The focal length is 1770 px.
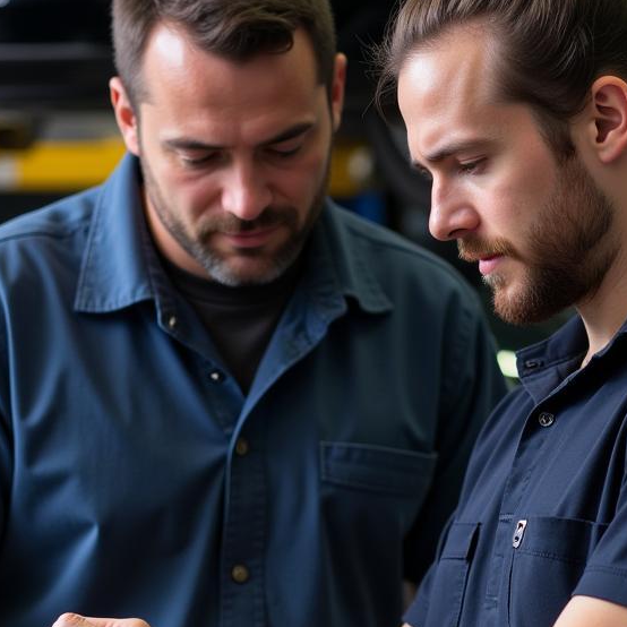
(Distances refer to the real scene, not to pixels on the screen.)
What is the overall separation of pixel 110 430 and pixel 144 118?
315 millimetres

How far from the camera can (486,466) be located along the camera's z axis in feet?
4.75

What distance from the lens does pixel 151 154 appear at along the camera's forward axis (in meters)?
1.77

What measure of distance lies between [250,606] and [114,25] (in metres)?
0.61

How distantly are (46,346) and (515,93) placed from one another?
65cm

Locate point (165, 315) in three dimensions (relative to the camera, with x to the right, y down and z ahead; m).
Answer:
(-0.15, 0.00, 1.77)

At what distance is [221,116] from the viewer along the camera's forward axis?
67.0 inches

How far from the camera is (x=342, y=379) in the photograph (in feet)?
5.98

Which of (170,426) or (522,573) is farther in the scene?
(170,426)

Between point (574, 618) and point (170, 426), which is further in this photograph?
point (170, 426)

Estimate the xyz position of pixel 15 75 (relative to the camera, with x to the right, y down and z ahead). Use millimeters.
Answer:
(-548, -437, 3305)

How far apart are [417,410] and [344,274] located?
161 millimetres

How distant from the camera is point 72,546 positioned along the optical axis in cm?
170

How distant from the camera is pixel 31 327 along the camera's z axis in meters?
1.75

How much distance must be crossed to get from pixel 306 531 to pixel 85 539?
0.72 ft

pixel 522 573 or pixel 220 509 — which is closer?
pixel 522 573

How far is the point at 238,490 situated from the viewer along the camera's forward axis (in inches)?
68.0

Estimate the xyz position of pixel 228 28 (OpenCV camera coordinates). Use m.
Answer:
(-0.08, -0.27, 1.70)

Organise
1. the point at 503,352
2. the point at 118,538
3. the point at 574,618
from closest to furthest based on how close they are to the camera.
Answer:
1. the point at 574,618
2. the point at 118,538
3. the point at 503,352

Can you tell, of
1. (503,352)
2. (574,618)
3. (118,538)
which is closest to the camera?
(574,618)

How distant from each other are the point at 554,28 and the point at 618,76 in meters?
0.06

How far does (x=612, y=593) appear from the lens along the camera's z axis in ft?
3.79

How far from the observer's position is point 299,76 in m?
1.73
